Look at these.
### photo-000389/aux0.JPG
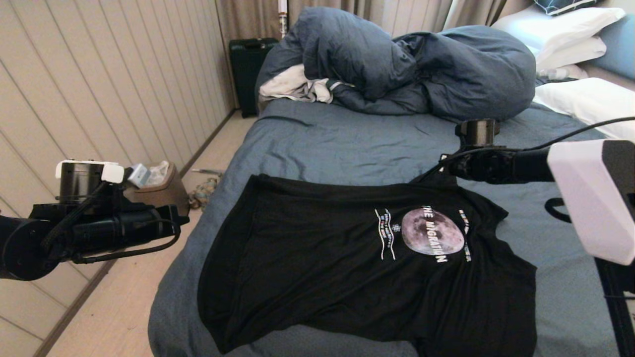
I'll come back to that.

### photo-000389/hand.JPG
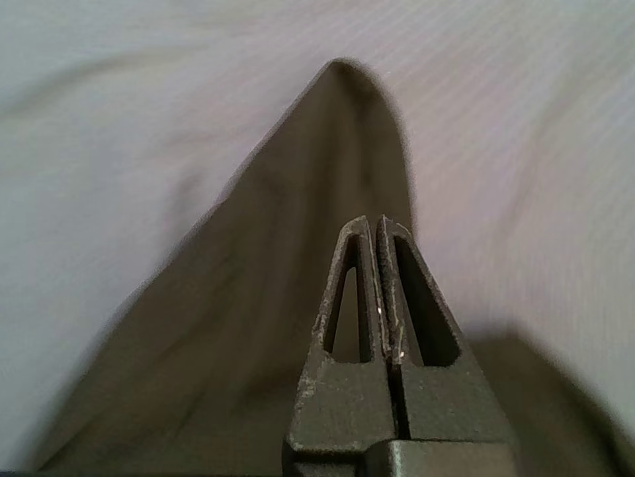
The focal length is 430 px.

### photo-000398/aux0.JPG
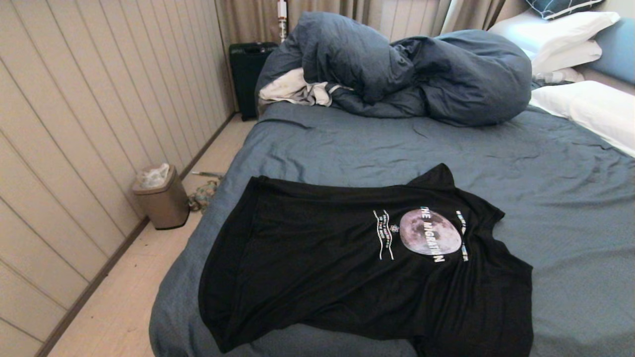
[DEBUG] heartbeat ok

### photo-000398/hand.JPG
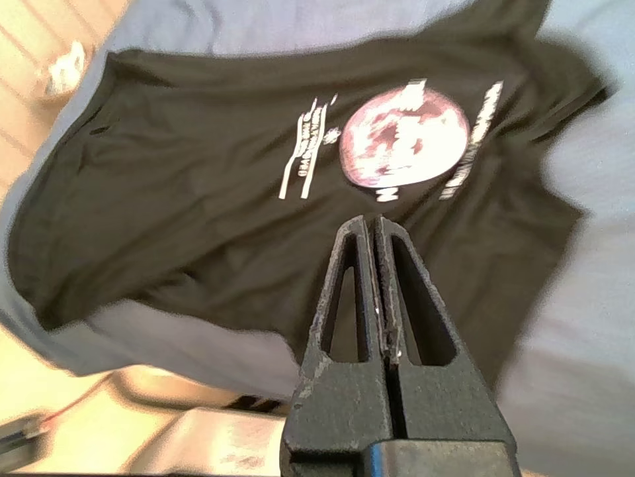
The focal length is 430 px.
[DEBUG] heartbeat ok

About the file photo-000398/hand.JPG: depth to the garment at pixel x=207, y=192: 50.4 centimetres
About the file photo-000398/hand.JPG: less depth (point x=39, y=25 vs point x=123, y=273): point x=123, y=273
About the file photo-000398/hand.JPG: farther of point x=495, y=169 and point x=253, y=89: point x=253, y=89
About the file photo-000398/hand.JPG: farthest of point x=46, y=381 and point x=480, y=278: point x=46, y=381
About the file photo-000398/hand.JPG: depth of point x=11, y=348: 142.9 centimetres
